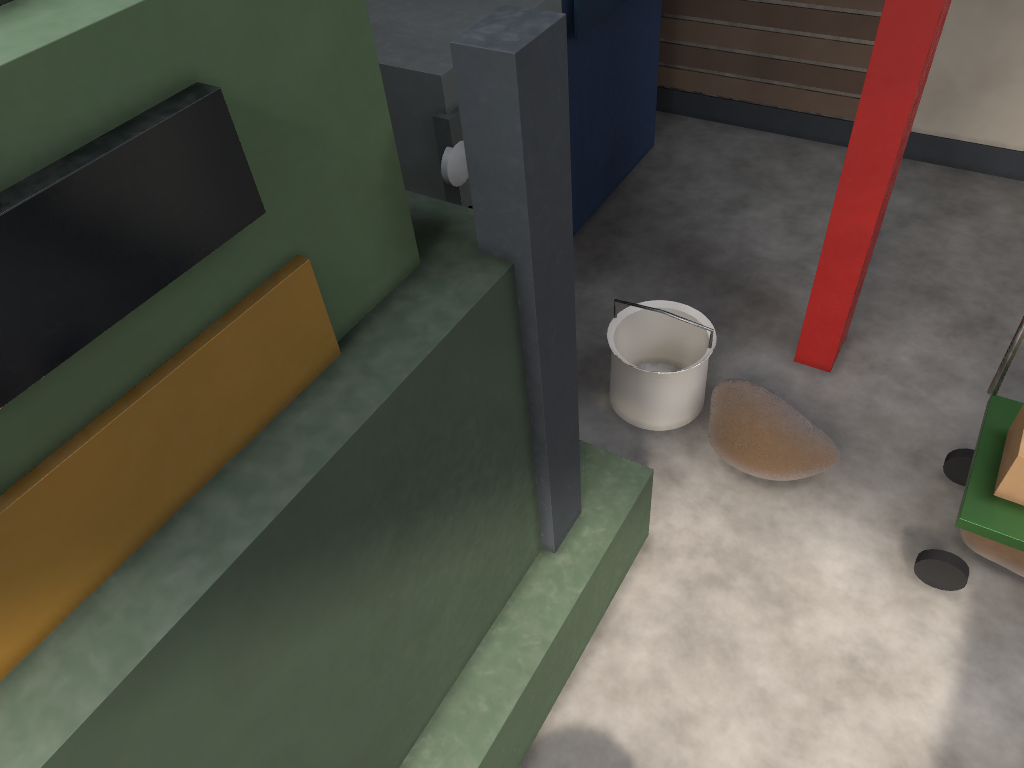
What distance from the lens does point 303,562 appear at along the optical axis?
57.88 inches

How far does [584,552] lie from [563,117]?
5.078 ft

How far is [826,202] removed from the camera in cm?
476.9

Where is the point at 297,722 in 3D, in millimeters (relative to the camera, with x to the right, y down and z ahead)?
(-462, 729, 1648)

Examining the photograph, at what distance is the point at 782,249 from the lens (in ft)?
14.698

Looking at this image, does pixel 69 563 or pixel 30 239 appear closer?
pixel 30 239

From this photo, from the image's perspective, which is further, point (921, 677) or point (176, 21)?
point (921, 677)

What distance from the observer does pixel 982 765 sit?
251.2 cm

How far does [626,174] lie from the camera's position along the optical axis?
514.9 centimetres

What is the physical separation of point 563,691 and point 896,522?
1.551 metres

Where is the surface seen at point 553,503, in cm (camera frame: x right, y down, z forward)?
(13.5, 38.8, 248.4)

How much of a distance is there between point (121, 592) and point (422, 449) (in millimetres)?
667

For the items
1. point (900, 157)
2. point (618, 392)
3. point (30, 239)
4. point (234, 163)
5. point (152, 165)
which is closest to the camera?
point (30, 239)

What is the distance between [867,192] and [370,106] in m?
2.336

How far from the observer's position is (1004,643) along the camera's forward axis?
278.2cm

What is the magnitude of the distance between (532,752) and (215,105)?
2.329 meters

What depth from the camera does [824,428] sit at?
353.6cm

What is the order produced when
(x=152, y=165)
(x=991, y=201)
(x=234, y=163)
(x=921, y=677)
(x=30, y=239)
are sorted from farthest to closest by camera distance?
(x=991, y=201) > (x=921, y=677) > (x=234, y=163) > (x=152, y=165) > (x=30, y=239)

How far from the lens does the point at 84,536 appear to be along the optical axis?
48.14 inches

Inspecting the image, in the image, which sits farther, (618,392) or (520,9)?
(618,392)

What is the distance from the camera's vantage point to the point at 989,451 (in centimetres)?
276.8

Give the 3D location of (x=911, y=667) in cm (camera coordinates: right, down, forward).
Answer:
(143.6, 101.9, 275.0)

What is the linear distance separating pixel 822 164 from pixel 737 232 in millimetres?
981
